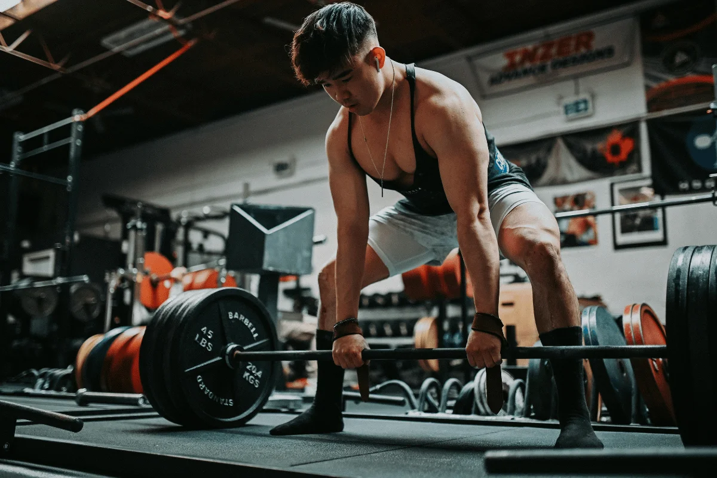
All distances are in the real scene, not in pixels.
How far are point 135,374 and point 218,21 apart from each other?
15.2 feet

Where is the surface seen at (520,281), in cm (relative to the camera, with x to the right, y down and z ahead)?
(157, 41, 586)

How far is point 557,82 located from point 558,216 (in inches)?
178

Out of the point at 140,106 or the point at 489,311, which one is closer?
the point at 489,311

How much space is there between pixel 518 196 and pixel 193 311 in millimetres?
1189

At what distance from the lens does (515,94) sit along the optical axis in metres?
6.98

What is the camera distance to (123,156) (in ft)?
36.1

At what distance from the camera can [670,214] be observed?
18.9 feet

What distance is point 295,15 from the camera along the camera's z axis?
22.3ft

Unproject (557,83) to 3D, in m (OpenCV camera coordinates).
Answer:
(2.21, -1.72, 6.72)

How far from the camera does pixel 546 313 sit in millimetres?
1648

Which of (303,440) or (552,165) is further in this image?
(552,165)

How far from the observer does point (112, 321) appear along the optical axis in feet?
21.5

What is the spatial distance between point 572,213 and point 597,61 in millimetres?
4369

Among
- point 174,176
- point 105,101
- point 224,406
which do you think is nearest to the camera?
point 224,406

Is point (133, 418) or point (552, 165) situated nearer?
point (133, 418)

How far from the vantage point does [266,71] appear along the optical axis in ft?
26.9

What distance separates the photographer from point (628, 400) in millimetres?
2568

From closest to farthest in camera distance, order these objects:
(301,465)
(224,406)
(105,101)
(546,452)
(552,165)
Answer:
1. (546,452)
2. (301,465)
3. (224,406)
4. (552,165)
5. (105,101)

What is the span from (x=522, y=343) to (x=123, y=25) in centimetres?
572

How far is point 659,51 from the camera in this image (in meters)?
6.03

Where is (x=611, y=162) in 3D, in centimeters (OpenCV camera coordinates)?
(259, -78, 619)

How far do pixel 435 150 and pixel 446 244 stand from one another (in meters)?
0.50
